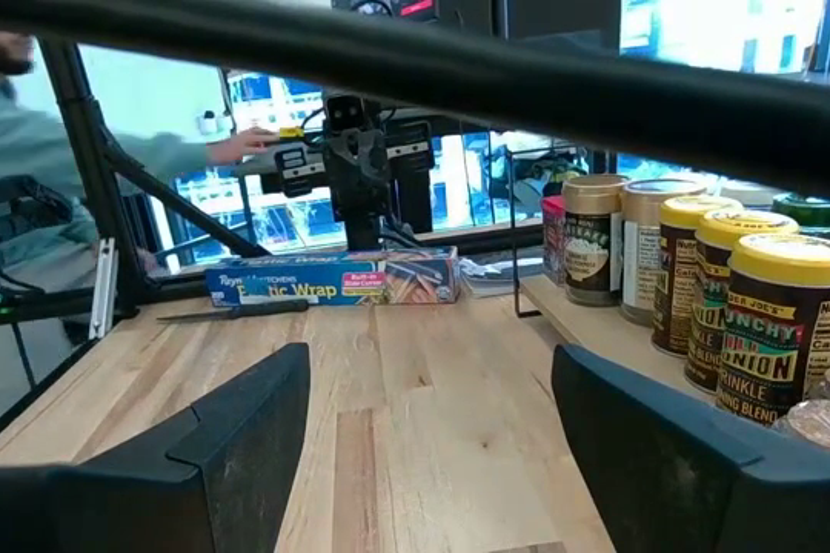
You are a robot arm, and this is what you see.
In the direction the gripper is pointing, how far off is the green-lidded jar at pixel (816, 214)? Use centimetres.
20.3 cm

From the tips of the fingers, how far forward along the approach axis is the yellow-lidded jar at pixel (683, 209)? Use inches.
9.2 in

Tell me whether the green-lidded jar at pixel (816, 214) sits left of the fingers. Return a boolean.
false

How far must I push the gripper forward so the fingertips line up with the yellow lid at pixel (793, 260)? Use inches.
4.7 in

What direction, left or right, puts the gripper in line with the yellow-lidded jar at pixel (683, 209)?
right

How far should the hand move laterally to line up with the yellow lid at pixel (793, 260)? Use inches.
6.9 in right

